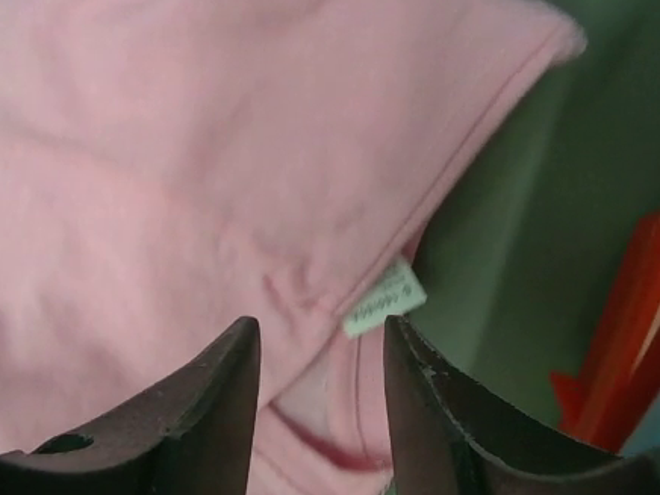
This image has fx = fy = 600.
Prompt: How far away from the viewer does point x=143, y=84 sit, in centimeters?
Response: roughly 20.0 centimeters

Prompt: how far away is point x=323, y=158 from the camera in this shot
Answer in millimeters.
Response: roughly 195 millimeters

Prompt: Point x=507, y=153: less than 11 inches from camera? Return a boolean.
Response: true

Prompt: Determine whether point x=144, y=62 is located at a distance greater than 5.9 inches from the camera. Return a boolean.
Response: true

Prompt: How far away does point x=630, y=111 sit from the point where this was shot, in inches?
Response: roughly 7.1 inches

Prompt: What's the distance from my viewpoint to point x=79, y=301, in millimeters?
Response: roughly 220 millimeters

